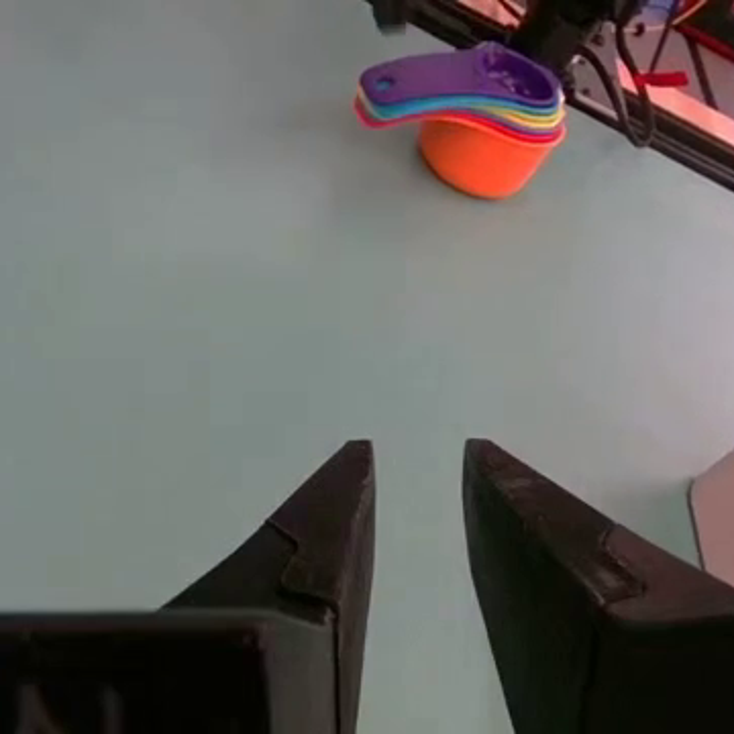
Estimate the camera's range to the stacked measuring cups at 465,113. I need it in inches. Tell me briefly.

In this image, the depth of the stacked measuring cups at 465,113 is roughly 14.8 in.

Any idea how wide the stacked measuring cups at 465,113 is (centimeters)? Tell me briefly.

The breadth of the stacked measuring cups at 465,113 is about 10.6 cm.

